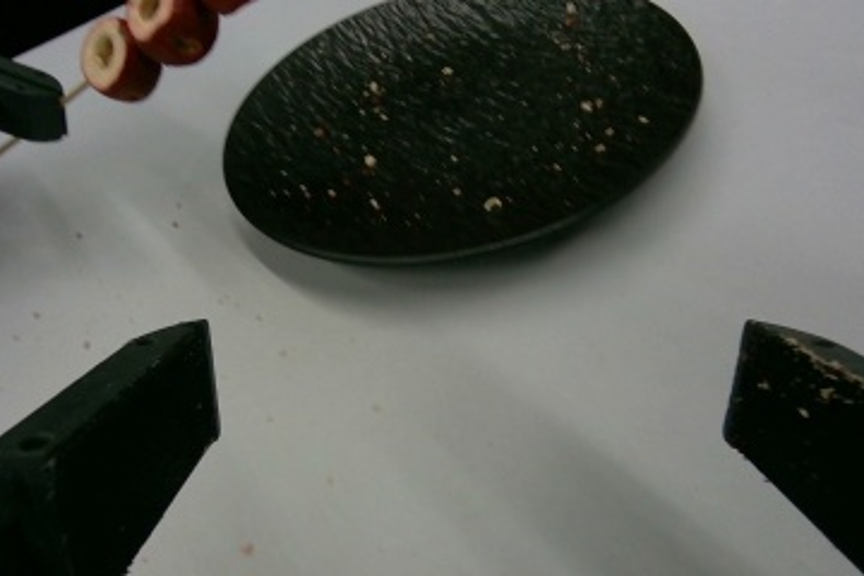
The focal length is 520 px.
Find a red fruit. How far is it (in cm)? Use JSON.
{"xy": [121, 68], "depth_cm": 18.5}
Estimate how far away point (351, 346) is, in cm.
18.6
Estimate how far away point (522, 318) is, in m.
0.18
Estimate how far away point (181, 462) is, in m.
0.08
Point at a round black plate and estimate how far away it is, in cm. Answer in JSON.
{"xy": [462, 118], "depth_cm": 23.8}
